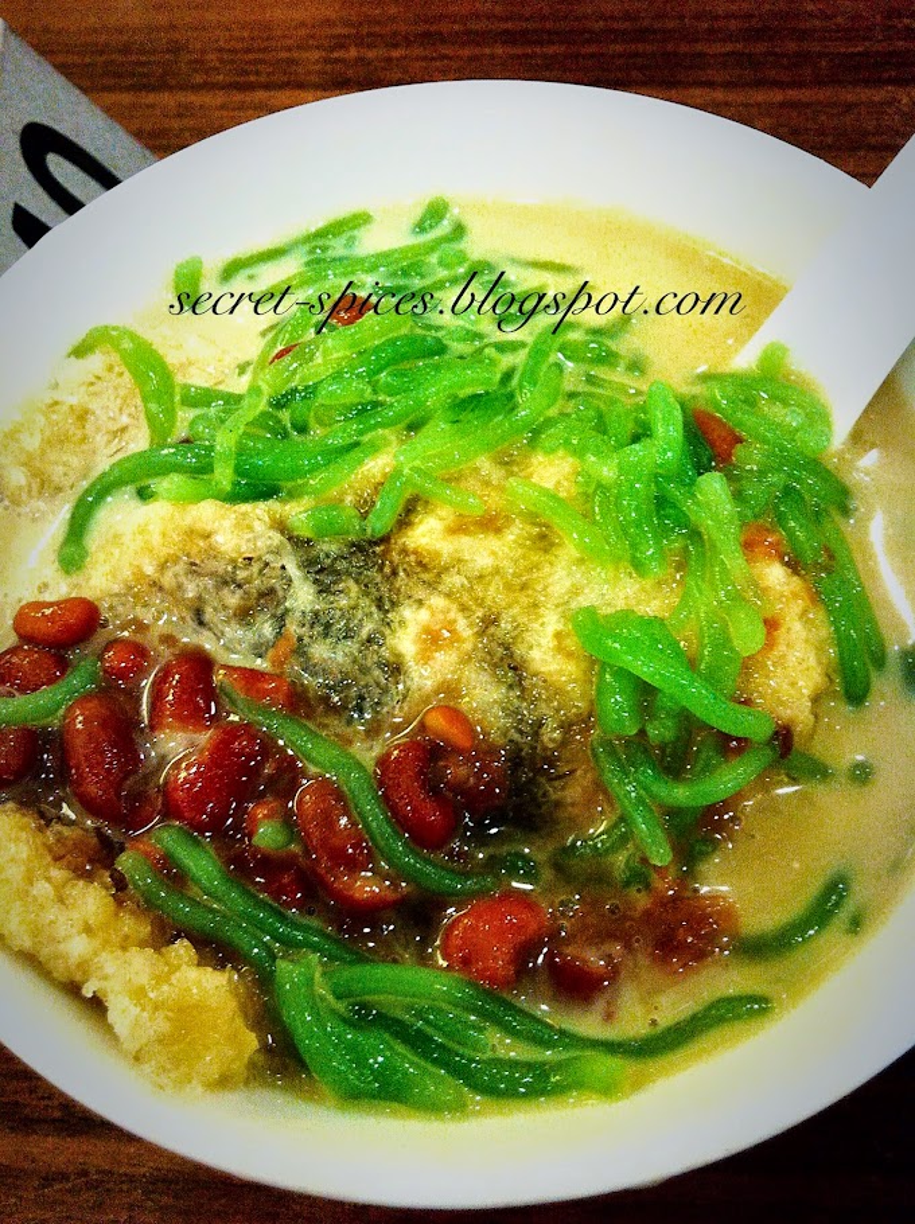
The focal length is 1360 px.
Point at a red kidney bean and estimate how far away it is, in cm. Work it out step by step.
Location: (100, 755)
Edge pixels: (92, 693), (109, 822)
Size in the image = √((109 − 92)² + (822 − 693)²) = 130 px
Actual size ≈ 1.7 cm
Distance = focal length × actual size / size in the image = 1360 × 1.7 / 130 = 17.8 cm
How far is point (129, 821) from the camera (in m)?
0.177
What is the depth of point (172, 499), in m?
0.194
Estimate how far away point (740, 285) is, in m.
0.218
